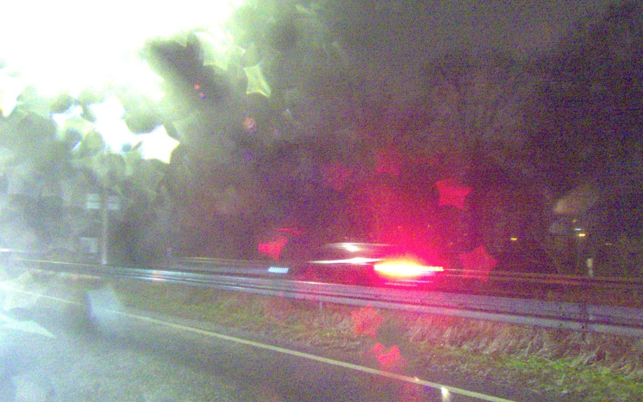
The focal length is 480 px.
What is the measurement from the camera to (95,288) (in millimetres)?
13162

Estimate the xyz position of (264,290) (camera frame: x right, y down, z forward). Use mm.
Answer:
(-1045, 1598, 8710)

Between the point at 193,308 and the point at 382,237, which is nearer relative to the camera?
the point at 193,308

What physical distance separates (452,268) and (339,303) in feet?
10.6

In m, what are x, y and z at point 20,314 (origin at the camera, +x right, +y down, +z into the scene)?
(-5.83, 2.14, 9.07)

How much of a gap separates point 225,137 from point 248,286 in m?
32.0

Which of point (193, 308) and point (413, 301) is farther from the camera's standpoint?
point (193, 308)

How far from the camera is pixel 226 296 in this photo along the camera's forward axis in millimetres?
10024

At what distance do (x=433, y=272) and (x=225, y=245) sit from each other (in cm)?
2646

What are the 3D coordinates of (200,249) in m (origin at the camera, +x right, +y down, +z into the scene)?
(-9.50, 3.72, 37.59)

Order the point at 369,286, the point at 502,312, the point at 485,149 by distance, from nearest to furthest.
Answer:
1. the point at 502,312
2. the point at 369,286
3. the point at 485,149

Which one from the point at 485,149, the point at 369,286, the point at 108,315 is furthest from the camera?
the point at 485,149

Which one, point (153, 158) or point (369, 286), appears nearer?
point (369, 286)

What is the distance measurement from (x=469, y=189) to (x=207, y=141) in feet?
72.7

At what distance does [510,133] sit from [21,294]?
41.1m

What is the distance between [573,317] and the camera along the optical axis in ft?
17.4

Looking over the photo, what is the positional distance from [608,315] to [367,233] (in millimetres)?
21305

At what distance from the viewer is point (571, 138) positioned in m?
29.0

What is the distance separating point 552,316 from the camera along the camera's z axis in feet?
18.0

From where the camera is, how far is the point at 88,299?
1128 centimetres

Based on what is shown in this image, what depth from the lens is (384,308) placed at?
23.7 ft

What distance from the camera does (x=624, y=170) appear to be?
2758cm

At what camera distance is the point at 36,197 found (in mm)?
63507
